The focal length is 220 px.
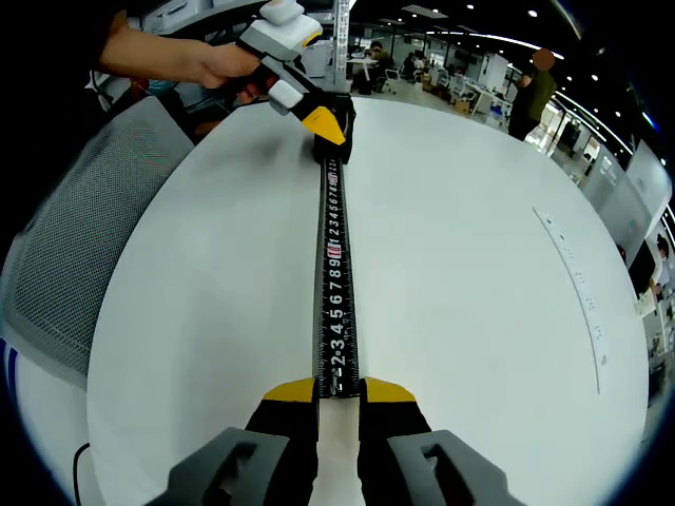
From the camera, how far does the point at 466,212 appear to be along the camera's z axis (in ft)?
0.71

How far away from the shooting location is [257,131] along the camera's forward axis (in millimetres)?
333

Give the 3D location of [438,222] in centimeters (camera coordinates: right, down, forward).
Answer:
(9.7, -4.6, 20.4)

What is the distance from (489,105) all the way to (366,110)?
182.94 inches

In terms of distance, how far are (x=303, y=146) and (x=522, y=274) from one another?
0.33 metres

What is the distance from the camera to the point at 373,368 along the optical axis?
132 millimetres

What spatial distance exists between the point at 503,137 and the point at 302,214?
67.5cm

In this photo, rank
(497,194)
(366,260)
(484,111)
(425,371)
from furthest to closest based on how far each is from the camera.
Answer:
(484,111) > (497,194) > (366,260) > (425,371)

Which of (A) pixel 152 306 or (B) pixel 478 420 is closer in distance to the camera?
(B) pixel 478 420

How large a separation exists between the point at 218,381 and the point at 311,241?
0.13m

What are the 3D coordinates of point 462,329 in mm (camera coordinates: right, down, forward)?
(92, 46, 147)

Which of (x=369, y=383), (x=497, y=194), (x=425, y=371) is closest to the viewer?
(x=369, y=383)

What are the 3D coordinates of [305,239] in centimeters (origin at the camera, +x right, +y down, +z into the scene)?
(-3.0, -2.5, 18.5)

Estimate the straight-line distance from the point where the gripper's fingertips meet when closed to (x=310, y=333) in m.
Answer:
0.04

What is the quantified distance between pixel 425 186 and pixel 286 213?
0.532ft

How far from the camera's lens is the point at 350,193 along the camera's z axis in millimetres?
220

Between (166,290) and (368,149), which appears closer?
(166,290)

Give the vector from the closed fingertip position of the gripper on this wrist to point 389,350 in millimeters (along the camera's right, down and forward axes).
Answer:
(28, -8, 13)

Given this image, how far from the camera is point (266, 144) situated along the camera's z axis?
11.60 inches

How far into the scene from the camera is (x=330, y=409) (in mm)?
116

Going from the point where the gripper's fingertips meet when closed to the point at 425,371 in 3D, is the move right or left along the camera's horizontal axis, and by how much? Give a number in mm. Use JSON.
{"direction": "right", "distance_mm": 53}

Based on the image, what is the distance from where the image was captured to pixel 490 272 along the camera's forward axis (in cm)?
17.6

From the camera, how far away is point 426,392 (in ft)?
0.40

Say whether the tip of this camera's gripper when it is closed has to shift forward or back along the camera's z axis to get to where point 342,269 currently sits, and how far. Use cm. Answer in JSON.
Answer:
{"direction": "forward", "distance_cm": 2.8}

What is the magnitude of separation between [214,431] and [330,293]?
0.411 ft

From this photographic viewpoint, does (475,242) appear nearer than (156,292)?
No

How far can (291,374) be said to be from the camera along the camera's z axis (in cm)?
12.7
